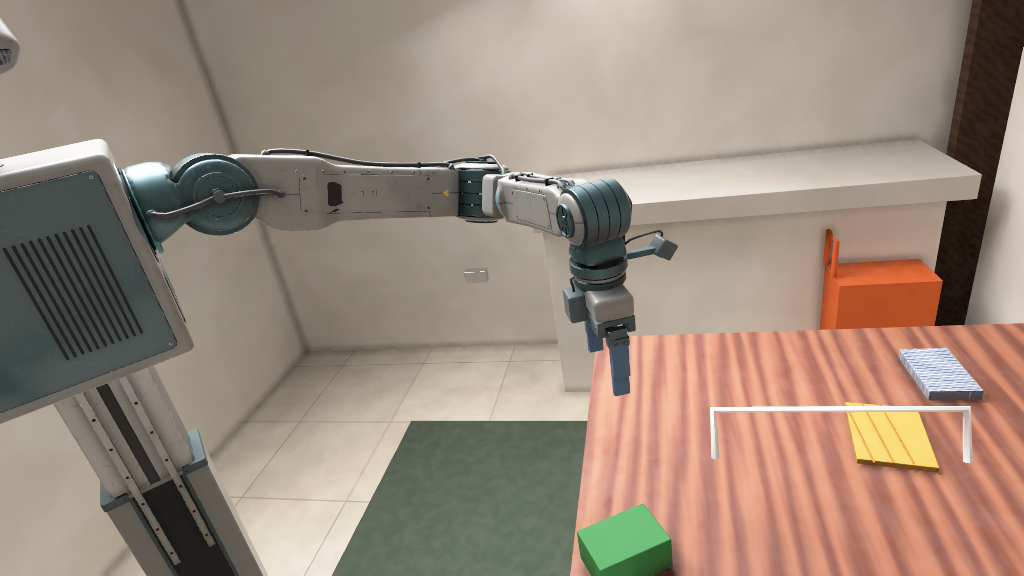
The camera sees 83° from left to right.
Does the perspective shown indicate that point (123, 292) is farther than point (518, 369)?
No

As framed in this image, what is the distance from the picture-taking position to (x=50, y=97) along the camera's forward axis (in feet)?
6.313

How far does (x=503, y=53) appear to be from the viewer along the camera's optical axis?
233.7 centimetres

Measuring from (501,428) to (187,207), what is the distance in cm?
183.0

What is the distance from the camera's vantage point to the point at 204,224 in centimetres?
75.3

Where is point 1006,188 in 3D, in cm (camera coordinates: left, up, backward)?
(-156.3, 31.4, -184.0)

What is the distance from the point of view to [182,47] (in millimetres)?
2491

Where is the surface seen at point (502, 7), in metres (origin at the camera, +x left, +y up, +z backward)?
(0.037, 1.089, -2.260)

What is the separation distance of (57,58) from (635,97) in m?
2.051

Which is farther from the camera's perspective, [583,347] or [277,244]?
[277,244]

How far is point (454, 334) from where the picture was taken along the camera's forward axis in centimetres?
301.2

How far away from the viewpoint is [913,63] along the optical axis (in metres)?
2.092

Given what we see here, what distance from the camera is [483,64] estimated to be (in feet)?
7.779

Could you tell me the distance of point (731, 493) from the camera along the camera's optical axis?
39.43 inches

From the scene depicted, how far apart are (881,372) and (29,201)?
145.3cm

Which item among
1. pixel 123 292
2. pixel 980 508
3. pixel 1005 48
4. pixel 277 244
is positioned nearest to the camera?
pixel 123 292

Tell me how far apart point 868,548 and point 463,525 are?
4.466 ft

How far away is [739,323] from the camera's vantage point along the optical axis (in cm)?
224.7

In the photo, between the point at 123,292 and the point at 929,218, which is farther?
the point at 929,218

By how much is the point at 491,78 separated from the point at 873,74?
1.433 metres

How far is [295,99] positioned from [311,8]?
1.286 feet

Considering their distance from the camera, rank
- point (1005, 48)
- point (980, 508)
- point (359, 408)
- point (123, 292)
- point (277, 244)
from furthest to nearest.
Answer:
point (277, 244) > point (359, 408) > point (1005, 48) > point (980, 508) > point (123, 292)

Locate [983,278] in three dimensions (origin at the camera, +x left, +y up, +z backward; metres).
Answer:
(-1.616, 0.033, -1.995)
